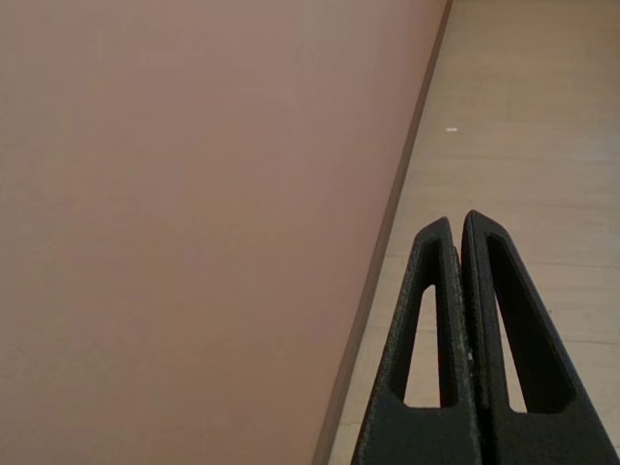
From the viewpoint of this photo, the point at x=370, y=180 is 1070 millimeters away.
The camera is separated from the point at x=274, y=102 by 636 millimeters.
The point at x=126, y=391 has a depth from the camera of 409 millimeters.
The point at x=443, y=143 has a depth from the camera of 1446 millimeters.
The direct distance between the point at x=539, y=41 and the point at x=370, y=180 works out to 1157 millimeters.
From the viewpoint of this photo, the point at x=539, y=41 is 1842 millimeters away.
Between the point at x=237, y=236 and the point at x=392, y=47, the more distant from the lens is the point at x=392, y=47.
